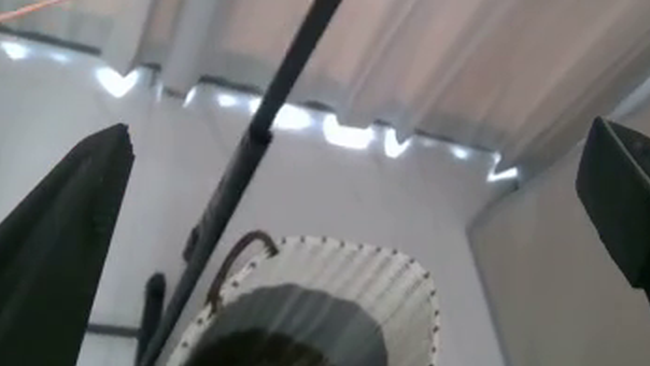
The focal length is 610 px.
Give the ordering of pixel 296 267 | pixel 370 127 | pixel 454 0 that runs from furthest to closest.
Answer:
pixel 370 127 → pixel 454 0 → pixel 296 267

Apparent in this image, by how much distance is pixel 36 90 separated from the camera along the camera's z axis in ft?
4.593

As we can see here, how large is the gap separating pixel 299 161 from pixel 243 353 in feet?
1.949

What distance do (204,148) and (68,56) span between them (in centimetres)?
41.2

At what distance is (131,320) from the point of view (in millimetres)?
1201

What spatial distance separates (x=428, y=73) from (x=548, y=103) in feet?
1.351

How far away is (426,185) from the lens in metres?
1.758

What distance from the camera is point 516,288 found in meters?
1.548

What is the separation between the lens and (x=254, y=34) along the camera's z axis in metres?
1.483

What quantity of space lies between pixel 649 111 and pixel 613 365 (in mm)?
554

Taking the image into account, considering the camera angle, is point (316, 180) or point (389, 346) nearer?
point (389, 346)

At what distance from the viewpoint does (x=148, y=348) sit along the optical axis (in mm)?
1047

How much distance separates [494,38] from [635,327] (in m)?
0.747

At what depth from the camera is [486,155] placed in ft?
6.318

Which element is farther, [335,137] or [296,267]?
[335,137]

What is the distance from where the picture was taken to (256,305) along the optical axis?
105.5 cm

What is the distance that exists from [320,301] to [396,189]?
27.16 inches

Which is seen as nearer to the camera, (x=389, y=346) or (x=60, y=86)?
(x=389, y=346)

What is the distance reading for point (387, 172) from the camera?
1720mm

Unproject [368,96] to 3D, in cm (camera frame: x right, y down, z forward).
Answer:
(11.6, -24.1, 164.9)

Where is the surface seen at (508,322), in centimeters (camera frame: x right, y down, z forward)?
(45.7, 34.6, 154.1)

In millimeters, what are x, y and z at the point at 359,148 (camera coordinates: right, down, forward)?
(94, -102, 1725)

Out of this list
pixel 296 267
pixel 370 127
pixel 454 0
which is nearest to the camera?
pixel 296 267
